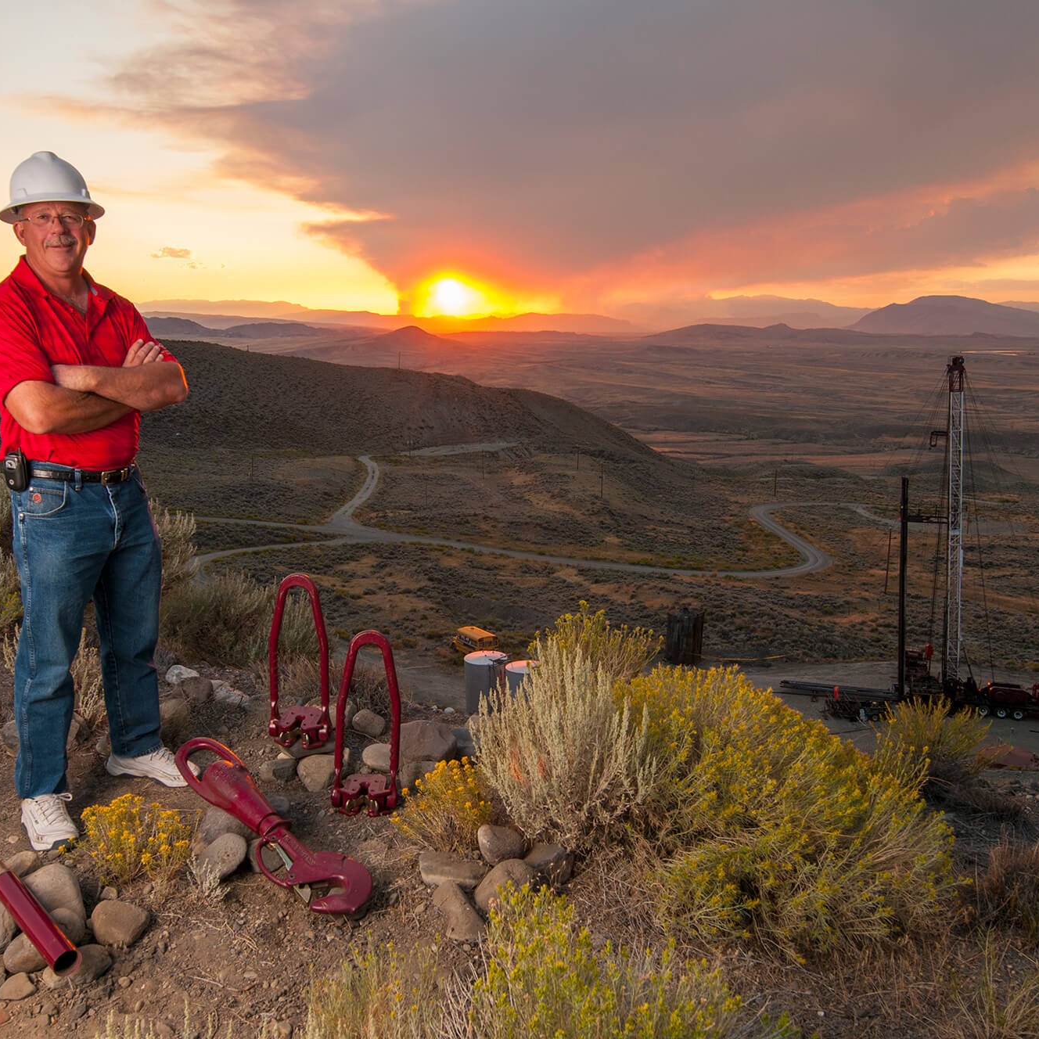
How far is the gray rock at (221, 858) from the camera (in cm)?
322.9
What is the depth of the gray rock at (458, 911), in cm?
304.5
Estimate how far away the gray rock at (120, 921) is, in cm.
293.6
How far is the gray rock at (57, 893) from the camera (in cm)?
300.6
